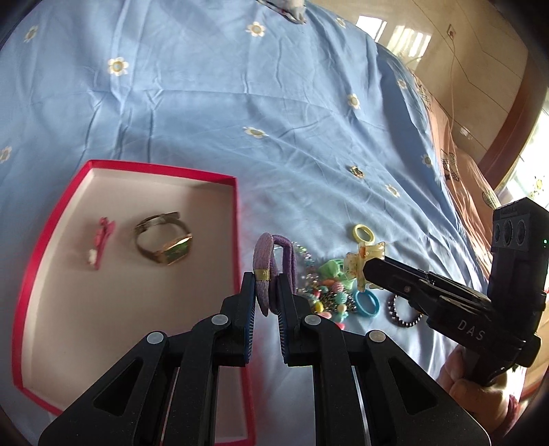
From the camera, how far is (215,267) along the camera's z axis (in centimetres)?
20.2

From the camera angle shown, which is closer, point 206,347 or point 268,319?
point 206,347

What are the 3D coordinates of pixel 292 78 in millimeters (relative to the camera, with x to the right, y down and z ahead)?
(68, -357, 419)

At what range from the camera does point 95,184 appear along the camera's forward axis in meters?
0.207

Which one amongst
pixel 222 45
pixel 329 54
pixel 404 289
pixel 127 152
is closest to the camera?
pixel 404 289

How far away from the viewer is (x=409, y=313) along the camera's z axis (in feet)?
0.718

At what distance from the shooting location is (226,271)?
0.201 meters

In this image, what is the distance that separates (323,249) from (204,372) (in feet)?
0.748

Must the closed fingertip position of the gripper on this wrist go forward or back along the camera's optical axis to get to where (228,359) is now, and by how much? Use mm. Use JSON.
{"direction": "back", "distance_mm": 65}

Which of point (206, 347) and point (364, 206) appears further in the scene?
point (364, 206)

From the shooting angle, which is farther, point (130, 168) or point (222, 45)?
point (222, 45)

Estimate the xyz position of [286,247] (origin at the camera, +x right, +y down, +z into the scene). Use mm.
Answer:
(14, 14, 132)

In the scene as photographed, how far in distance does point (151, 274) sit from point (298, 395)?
0.562 feet

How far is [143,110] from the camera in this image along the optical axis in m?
0.316

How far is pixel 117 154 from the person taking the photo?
0.890ft

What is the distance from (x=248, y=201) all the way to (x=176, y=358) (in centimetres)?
22.8

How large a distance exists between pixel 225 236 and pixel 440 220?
0.615 meters

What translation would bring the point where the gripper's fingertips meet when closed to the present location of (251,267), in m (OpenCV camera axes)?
(-0.013, 0.009, 0.085)

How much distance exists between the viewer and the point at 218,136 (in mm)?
337

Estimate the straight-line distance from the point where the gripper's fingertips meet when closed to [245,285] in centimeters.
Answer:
2.8

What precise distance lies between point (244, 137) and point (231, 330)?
345 mm

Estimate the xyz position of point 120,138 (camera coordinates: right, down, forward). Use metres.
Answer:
(-0.252, -0.152, 0.284)

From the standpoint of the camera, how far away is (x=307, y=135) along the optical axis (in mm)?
430

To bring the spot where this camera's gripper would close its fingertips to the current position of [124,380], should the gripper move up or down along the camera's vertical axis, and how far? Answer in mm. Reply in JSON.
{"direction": "down", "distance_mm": 16}

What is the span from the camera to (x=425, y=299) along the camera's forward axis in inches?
3.82

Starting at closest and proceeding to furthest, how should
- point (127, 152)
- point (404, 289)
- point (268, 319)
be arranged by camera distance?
point (404, 289), point (268, 319), point (127, 152)

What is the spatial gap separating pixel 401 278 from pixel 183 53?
1.681 feet
